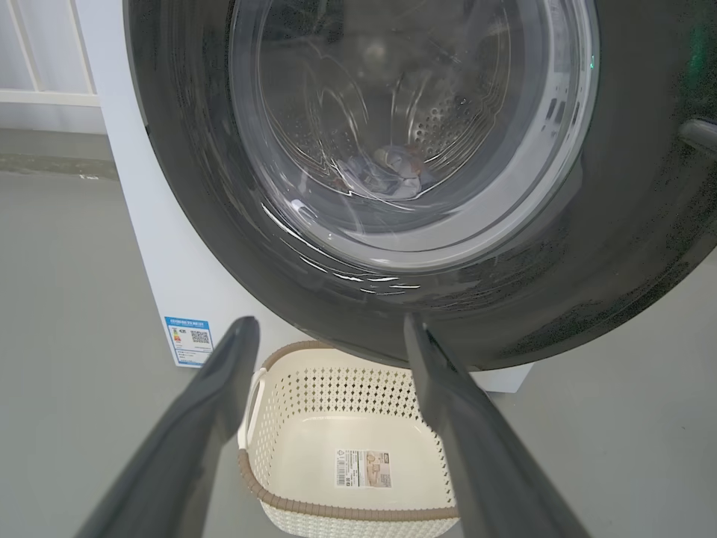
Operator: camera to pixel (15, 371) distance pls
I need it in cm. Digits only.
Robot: 56.0
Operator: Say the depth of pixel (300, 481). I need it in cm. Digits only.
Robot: 48.7
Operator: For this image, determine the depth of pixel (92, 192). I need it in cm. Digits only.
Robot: 105.0
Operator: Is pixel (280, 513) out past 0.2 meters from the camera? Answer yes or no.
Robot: Yes
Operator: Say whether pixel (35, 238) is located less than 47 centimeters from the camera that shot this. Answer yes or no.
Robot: No
